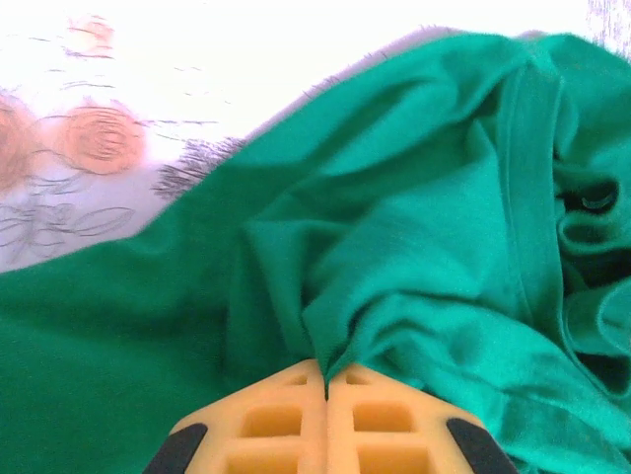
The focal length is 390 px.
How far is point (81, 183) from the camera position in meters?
0.138

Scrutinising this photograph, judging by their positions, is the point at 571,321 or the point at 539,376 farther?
the point at 571,321

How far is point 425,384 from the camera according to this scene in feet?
0.355

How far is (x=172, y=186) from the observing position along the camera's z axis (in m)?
0.150

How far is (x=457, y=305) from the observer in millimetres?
126

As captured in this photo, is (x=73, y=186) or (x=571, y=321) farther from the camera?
(x=571, y=321)

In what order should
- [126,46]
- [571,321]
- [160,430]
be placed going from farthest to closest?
[571,321] > [126,46] > [160,430]

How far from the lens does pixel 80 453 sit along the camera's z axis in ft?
0.385

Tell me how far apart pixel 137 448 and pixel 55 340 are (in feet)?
0.141

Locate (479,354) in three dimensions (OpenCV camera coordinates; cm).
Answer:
(5.2, 3.8, 12.4)

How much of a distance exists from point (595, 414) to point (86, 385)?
6.80 inches

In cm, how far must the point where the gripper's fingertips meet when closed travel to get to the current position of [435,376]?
3.5

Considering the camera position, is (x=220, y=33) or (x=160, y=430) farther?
(x=220, y=33)

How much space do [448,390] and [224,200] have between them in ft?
0.340

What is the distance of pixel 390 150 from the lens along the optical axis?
0.572 ft

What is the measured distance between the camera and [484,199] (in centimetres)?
15.5

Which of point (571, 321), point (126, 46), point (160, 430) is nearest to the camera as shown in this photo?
point (160, 430)

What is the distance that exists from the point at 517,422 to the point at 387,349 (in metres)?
0.054

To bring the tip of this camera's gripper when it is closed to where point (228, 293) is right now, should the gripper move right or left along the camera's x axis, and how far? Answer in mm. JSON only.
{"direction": "left", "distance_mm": 35}

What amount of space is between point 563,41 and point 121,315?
0.267m

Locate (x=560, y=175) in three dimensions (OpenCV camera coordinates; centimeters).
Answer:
(12.4, -3.2, 19.5)

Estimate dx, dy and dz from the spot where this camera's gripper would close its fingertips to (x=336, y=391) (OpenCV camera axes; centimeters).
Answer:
(0.2, -0.5, -1.9)

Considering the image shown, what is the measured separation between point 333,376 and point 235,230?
8.3cm

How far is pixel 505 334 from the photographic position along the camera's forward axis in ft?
0.436

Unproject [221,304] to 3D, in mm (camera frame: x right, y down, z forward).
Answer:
(-35, 24, 140)

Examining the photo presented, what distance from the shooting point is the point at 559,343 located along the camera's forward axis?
0.539 ft

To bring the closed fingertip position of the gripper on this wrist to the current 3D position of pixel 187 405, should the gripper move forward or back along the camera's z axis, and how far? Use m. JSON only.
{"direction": "forward", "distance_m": 0.031}
